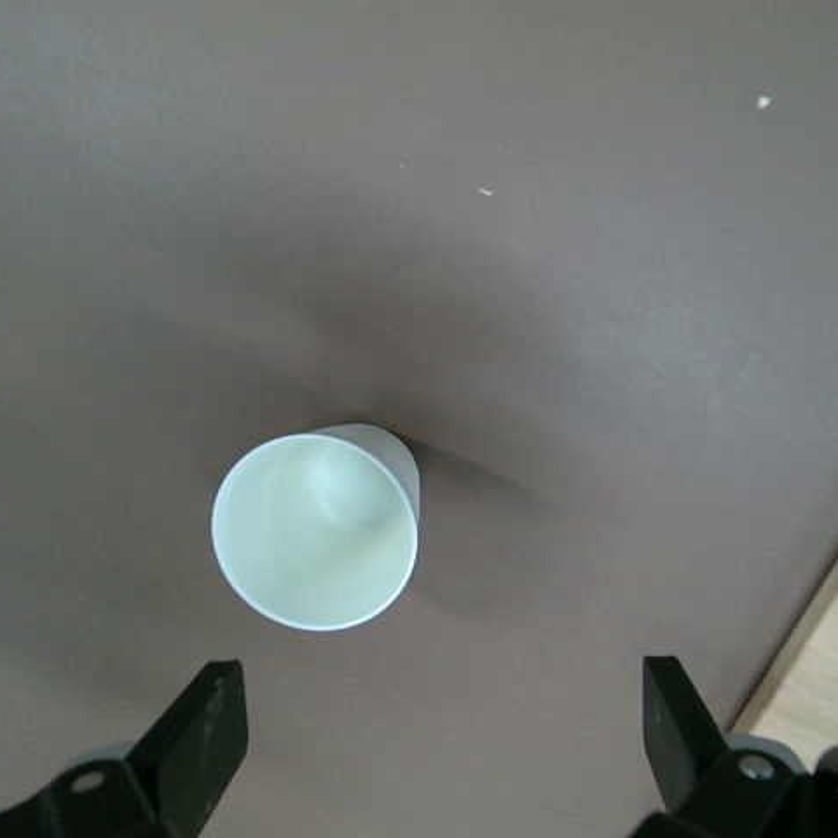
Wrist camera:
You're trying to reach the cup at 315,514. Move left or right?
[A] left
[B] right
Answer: A
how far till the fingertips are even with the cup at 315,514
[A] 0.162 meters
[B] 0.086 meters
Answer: A
